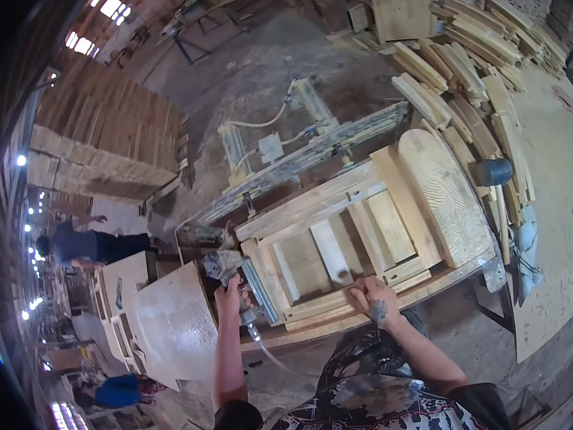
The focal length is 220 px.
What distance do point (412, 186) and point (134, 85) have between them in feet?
8.081

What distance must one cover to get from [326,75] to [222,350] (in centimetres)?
197.0

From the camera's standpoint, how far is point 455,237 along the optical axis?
436 mm

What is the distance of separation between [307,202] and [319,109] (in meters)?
0.331

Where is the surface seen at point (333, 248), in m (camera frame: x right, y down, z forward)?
(0.140, 0.101, 0.650)

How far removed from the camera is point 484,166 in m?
0.363

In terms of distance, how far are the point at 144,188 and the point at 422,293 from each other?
2434 millimetres

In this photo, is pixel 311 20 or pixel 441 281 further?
pixel 311 20

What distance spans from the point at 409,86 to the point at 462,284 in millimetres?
1129

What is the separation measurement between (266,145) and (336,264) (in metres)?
0.443

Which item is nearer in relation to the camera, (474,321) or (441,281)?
(441,281)

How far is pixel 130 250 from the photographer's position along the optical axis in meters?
1.937

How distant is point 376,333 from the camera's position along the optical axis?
51.1 centimetres

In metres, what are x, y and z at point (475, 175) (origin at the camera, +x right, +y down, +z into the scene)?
(0.491, -0.108, 0.416)

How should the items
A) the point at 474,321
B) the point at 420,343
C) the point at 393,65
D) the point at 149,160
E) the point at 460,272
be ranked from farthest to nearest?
the point at 149,160 > the point at 474,321 > the point at 393,65 > the point at 460,272 > the point at 420,343

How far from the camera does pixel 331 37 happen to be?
1.626 metres

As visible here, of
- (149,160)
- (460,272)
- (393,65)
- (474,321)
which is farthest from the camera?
(149,160)

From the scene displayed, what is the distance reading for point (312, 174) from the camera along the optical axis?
4.943 feet

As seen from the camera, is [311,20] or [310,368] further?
[311,20]

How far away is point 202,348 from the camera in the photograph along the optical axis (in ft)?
2.201

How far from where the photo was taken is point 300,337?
0.551 m

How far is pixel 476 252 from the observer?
40.2 cm

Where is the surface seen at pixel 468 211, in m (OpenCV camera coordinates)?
(0.465, -0.010, 0.426)
